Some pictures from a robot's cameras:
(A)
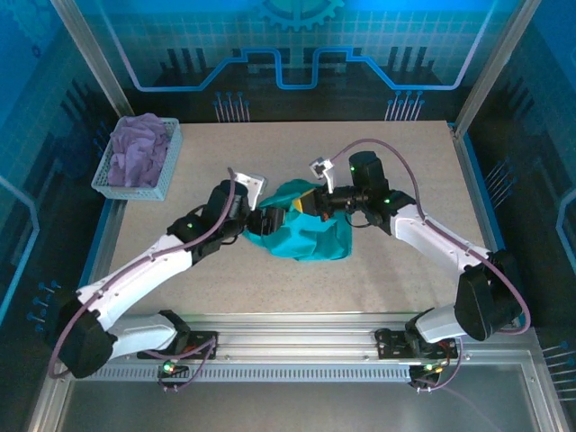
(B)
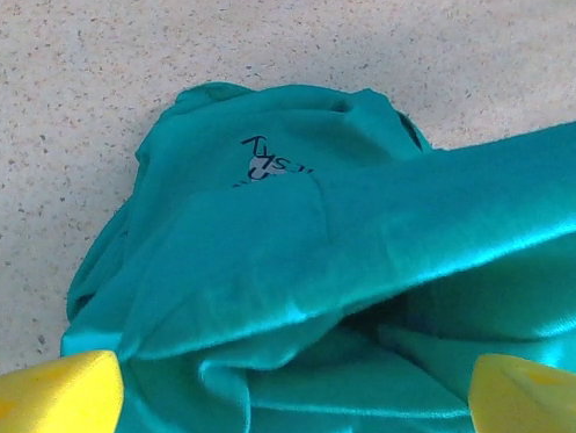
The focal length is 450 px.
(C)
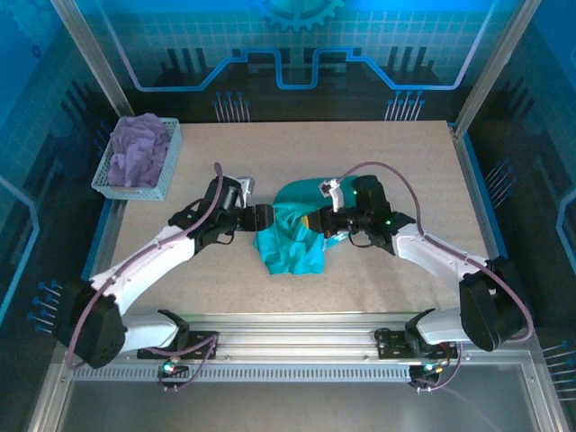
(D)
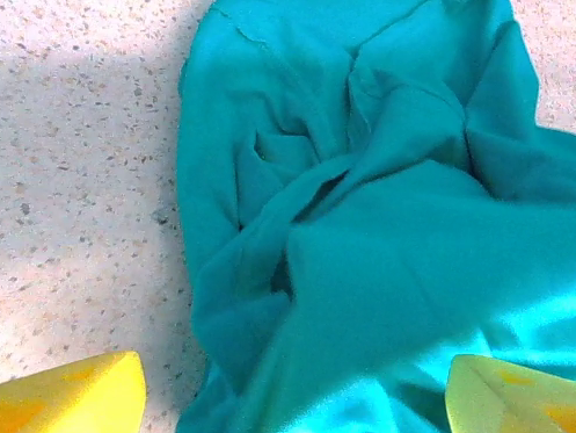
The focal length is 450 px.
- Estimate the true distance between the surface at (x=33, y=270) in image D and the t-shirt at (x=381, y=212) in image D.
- Around 163 mm, point to point.
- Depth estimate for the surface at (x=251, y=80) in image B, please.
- That's 375 mm.
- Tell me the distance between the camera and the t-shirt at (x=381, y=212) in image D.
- The depth is 193 mm.
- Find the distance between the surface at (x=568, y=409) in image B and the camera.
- 68 mm or so.
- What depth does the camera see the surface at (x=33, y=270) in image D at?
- Somewhere near 211 mm.
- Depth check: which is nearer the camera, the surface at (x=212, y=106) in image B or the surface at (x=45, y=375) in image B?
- The surface at (x=45, y=375) in image B, by the look of it.
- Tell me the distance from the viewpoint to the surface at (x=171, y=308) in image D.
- The surface at (x=171, y=308) in image D sits about 232 mm away.
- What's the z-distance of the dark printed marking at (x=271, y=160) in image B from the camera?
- Approximately 309 mm.
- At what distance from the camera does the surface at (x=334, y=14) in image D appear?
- It's about 302 mm away.
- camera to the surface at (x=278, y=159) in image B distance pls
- The surface at (x=278, y=159) in image B sits about 311 mm away.
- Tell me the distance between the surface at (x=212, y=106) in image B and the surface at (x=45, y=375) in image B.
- Straight line: 254 mm.
